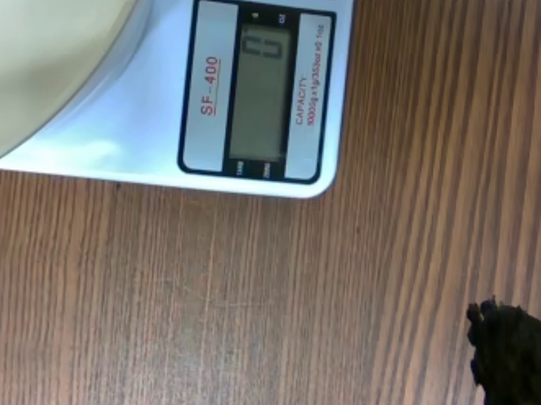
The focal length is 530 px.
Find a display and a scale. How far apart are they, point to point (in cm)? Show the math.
Display: pixel (262, 75), depth ≈ 20.4 cm
Scale: pixel (214, 116), depth ≈ 20.2 cm
Offset across the image ≈ 2.4 cm
Depth offset = 20.4 - 20.2 = 0.2 cm
Straight-line distance = sqrt(offset across the image^2 + depth offset^2) = sqrt(2.4^2 + 0.2^2) = 2.4 cm
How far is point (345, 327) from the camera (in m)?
0.225
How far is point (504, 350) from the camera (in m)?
0.092
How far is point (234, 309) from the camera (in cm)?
22.5
